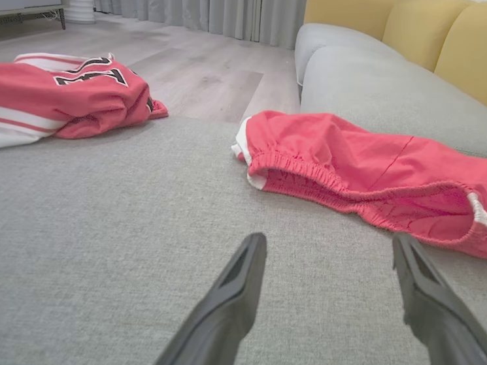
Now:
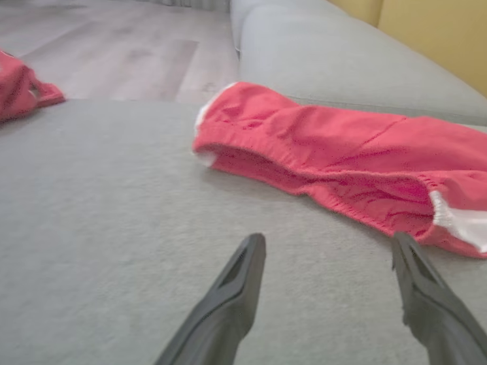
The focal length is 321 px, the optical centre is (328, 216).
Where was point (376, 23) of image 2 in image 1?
[432, 69]
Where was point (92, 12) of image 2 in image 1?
[173, 40]
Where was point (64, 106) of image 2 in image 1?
[168, 120]
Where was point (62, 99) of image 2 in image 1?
[166, 114]
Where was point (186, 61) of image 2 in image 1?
[251, 90]
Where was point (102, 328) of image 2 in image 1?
hidden
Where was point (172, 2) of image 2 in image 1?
[242, 37]
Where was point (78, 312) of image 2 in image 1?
[193, 289]
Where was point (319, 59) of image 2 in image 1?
[381, 98]
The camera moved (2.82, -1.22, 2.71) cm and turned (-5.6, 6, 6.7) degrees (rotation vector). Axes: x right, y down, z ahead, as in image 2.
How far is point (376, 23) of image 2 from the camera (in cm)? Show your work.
Same point in image 1: (432, 69)
Lens distortion: small
Corrected for the turn = (432, 69) rotated by (5.6, -6, -6.7) degrees = (380, 24)
Shift in x = 380 - 376 = 4 px, too small to triangulate
Estimated depth ≈ 155.1 cm
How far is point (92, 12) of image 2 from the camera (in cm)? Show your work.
Same point in image 1: (173, 40)
Lens distortion: too large to triangulate
Estimated depth ≈ 227.6 cm
